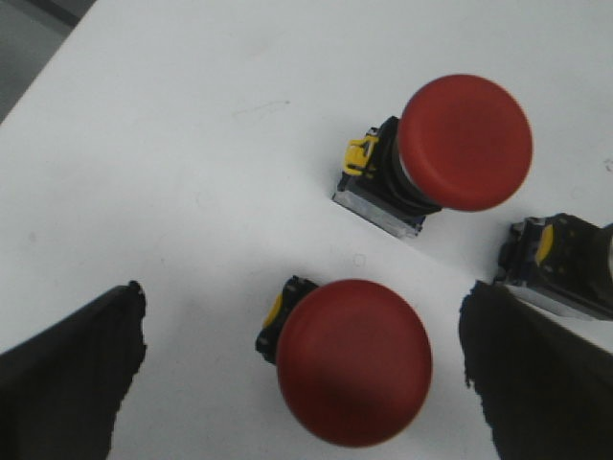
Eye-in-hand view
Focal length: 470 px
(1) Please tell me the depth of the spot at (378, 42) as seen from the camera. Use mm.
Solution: Approximately 216 mm
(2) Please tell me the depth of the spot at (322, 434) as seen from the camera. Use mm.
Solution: Approximately 113 mm
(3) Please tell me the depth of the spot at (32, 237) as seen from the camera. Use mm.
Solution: Approximately 182 mm
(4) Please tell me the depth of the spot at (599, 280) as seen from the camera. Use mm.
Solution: Approximately 155 mm
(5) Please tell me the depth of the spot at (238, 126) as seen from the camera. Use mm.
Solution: Approximately 200 mm
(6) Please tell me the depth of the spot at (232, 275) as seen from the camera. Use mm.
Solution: Approximately 189 mm
